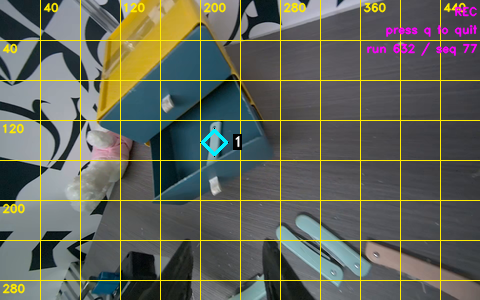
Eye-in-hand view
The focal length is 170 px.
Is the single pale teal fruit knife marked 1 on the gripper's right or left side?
Left, no doubt.
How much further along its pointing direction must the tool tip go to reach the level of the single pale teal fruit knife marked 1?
Close to 20.0 cm.
